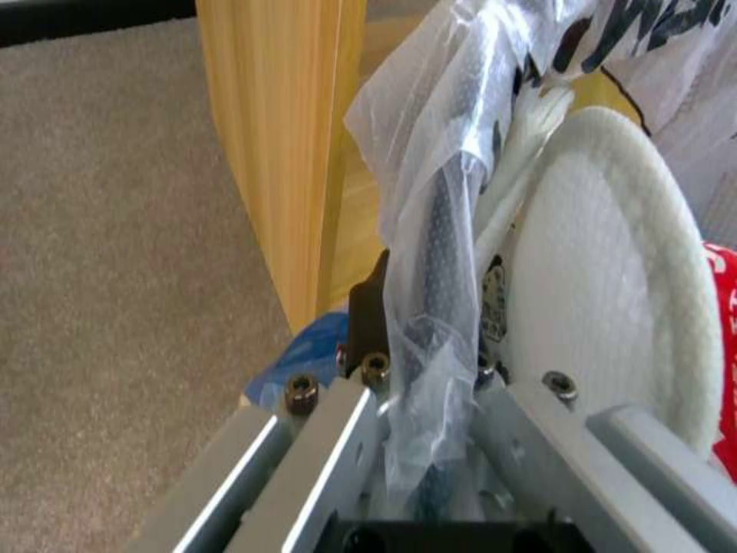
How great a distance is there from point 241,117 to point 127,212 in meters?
0.222

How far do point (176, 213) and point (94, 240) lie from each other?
4.19 inches

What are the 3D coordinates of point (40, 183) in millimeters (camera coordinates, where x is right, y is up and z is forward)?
(-474, 104, 538)

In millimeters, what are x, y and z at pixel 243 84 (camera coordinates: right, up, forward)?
(-137, 163, 417)

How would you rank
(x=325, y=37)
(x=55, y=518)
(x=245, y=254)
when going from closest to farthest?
1. (x=325, y=37)
2. (x=55, y=518)
3. (x=245, y=254)

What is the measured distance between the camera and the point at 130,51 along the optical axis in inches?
27.41

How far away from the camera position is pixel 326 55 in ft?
0.757

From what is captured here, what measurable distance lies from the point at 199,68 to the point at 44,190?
30.4cm

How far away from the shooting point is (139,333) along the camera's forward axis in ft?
1.530

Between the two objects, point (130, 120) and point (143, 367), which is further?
point (130, 120)

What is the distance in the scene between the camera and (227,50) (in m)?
0.447

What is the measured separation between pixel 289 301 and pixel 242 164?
16.8 cm

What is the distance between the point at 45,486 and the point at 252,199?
1.071 ft

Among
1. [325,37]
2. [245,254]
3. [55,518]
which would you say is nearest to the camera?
[325,37]

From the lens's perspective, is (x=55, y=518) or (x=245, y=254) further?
(x=245, y=254)

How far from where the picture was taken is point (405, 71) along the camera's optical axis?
5.43 inches

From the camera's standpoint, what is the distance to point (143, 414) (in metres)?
0.426

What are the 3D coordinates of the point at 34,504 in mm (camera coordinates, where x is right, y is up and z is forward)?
(-335, -171, 374)

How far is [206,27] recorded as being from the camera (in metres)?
0.525

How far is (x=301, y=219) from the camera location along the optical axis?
34.8cm

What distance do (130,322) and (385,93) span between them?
0.457 meters

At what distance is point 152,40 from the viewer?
720 mm

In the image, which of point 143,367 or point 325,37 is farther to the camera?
point 143,367
